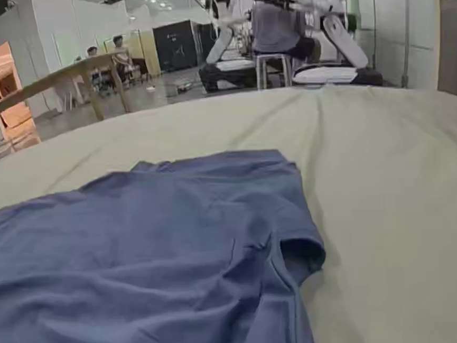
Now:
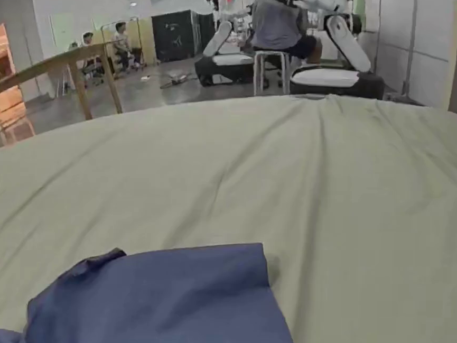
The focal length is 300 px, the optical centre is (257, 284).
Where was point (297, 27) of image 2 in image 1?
[295, 29]
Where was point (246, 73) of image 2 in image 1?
[249, 77]
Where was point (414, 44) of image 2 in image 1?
[409, 38]
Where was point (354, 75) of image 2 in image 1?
[352, 71]
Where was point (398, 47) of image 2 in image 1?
[394, 42]
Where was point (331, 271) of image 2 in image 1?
[328, 189]
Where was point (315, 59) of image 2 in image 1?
[315, 59]
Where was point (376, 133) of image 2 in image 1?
[367, 109]
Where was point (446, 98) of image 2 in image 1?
[434, 81]
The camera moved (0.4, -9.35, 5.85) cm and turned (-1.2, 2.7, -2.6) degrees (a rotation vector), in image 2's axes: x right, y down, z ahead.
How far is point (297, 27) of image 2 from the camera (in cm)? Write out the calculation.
Match in image 1: (295, 29)
Lens distortion: too large to triangulate
Estimated depth ~ 192.2 cm
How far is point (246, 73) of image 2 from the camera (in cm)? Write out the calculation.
Match in image 1: (249, 77)
Lens distortion: too large to triangulate
Estimated depth ~ 280.0 cm
